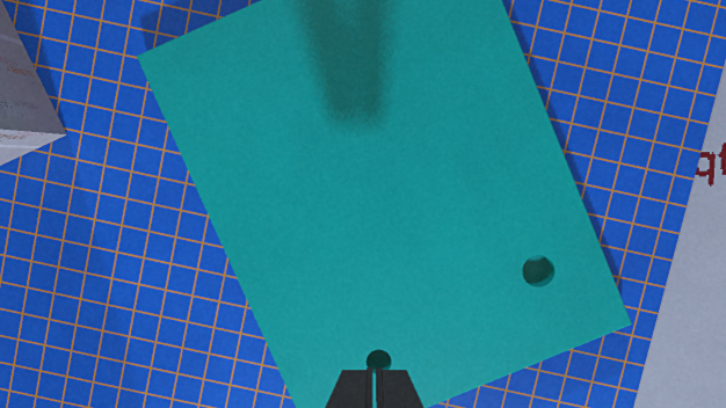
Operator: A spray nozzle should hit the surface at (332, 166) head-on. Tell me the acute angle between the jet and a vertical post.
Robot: about 0°
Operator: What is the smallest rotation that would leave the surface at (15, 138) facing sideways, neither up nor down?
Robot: about 0°
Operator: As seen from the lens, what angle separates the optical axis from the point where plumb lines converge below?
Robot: about 5°
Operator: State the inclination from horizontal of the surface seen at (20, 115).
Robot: about 90°
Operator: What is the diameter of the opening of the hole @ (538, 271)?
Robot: about 0.5 inches
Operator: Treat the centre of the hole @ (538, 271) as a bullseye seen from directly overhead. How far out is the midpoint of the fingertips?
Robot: about 2.5 inches
